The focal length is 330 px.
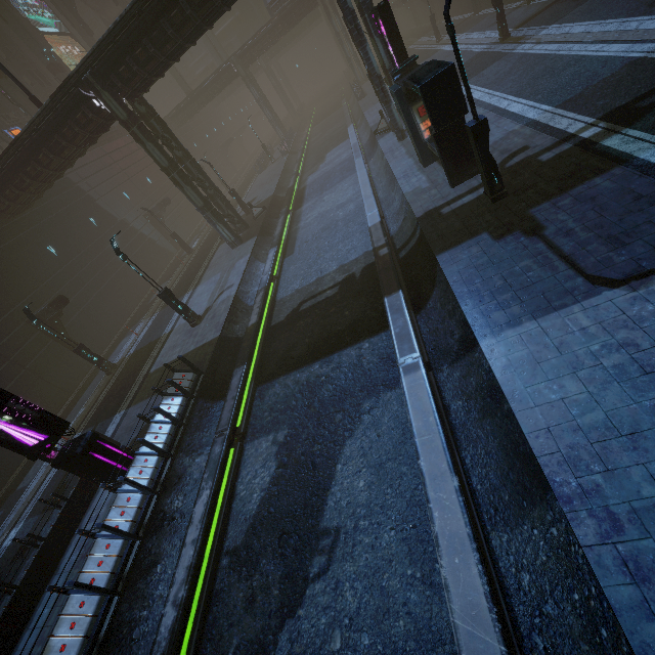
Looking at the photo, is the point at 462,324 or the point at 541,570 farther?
the point at 462,324

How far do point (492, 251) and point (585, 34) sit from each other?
1516 centimetres

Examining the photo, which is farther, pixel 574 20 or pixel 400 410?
pixel 574 20

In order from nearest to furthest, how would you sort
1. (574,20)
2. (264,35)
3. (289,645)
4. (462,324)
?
(289,645) → (462,324) → (574,20) → (264,35)

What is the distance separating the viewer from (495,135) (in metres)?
13.5

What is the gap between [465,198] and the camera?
11.6m

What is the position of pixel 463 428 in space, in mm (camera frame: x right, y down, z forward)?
(2994, 2226, 7230)

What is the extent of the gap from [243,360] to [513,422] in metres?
10.0

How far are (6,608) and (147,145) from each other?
21.9m

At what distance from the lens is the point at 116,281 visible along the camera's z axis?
95.3ft

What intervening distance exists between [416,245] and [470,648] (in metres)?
11.1

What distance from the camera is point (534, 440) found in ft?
17.8

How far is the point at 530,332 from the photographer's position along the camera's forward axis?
6770 mm

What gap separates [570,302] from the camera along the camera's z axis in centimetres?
672

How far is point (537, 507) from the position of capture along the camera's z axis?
525 centimetres

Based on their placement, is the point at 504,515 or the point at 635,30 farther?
the point at 635,30

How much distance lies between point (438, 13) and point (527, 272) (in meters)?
59.4

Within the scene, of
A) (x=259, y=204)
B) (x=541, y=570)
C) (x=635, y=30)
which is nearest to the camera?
(x=541, y=570)

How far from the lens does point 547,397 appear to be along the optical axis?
5.76m

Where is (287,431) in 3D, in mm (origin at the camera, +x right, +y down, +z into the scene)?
(-1273, 3271, 10312)

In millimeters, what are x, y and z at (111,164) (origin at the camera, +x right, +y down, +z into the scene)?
(-22761, -17165, 34438)

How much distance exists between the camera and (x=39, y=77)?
1703 inches

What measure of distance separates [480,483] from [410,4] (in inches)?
2981
